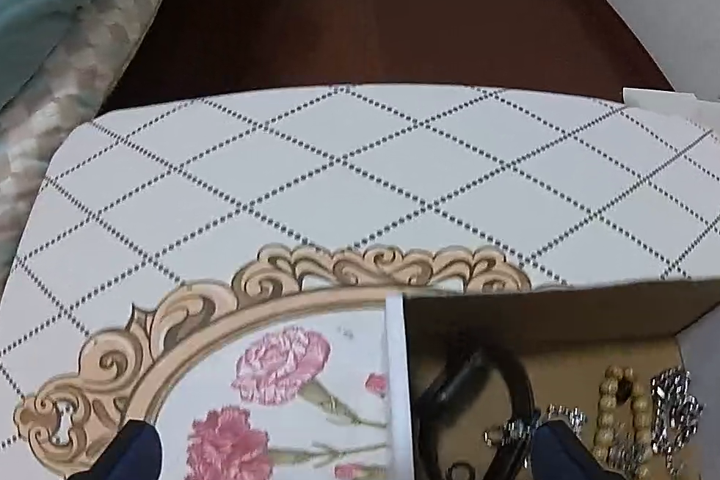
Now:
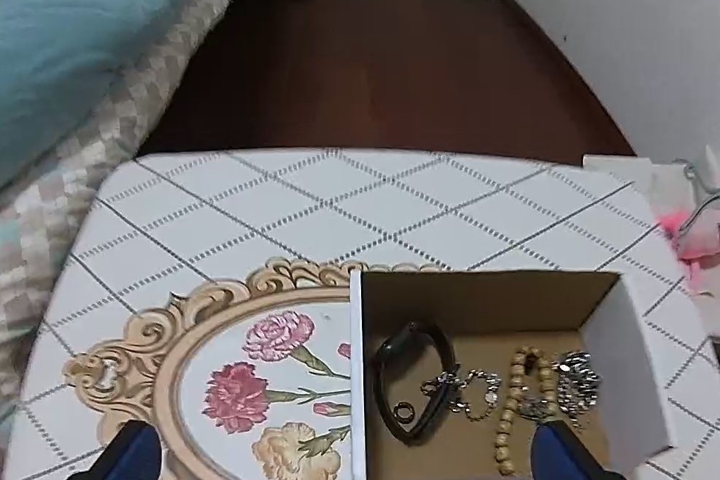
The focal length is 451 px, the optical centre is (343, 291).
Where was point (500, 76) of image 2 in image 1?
[519, 0]
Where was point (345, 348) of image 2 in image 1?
[376, 382]
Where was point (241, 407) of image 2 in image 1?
[235, 473]
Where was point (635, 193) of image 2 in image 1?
[716, 144]
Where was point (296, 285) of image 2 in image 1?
[301, 287]
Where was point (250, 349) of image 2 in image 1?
[242, 387]
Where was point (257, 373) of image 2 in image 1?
[253, 423]
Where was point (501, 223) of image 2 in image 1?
[573, 184]
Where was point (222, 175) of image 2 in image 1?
[198, 130]
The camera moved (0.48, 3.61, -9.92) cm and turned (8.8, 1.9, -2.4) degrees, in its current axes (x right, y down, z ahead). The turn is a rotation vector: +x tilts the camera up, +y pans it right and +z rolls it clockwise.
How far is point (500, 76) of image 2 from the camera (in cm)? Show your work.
In image 1: (519, 0)
Lens distortion: too large to triangulate
Estimated depth ≈ 134.6 cm
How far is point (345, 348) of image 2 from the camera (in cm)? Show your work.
In image 1: (376, 382)
Lens distortion: small
Corrected for the turn = (376, 382) rotated by (-8.8, -1.9, 2.4) degrees = (357, 458)
Disparity in y = 458 − 348 = 110 px
Pixels from centre = 458 − 291 = 167 px
Depth = (focal length × move down − pixels from centre × move ahead) ÷ disparity = (451 × 3.61 − 167 × (-9.92)) ÷ 110 = (1628.11 − (-1656.64)) ÷ 110 = 3284.75 ÷ 110 = 29.9 cm
